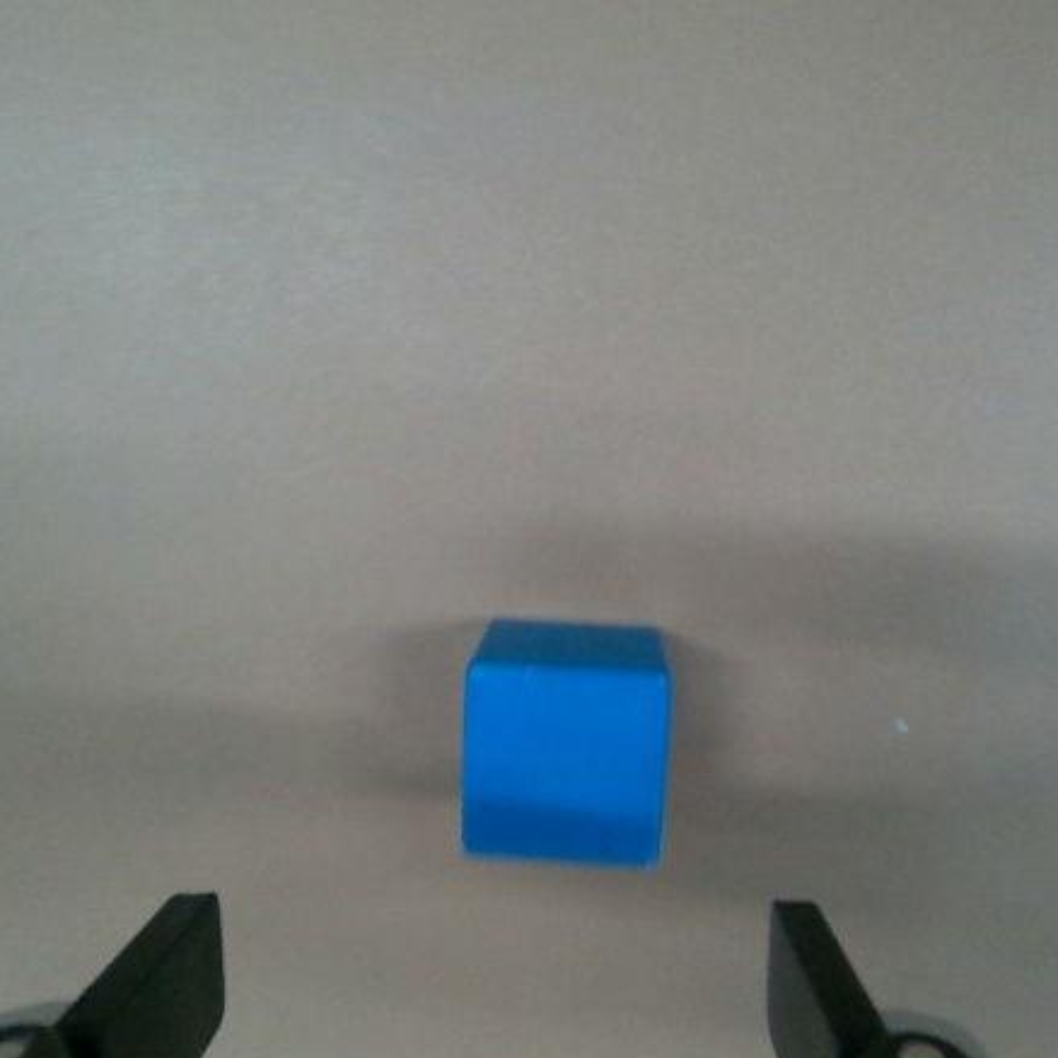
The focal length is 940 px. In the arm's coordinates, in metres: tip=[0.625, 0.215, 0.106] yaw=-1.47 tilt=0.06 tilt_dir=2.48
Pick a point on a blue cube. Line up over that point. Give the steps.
Blue cube: pixel (566, 774)
Going straight down, the gripper lands at: (529, 791)
Gap right in the picture ≈ 0.008 m
Gap up in the picture ≈ 0.004 m
Picture right, in the arm's axes = (cos(yaw), sin(yaw)) = (cos(-1.47), sin(-1.47)) = (0.101, -0.995)
Picture up, in the arm's axes = (-sin(yaw), cos(yaw)) = (0.995, 0.101)
Move = gap right × picture right + gap up × picture up = 0.008 × (0.101, -0.995) + 0.004 × (0.995, 0.101) = (0.005, -0.008) m
Goal = tip + move = (0.625, 0.215) + (0.005, -0.008) = (0.630, 0.207) m
Length of the move = √(0.005² + (-0.008)²) = 0.009 m
Lined up already (within 0.02 m)? 0.009 < 0.02, so yes
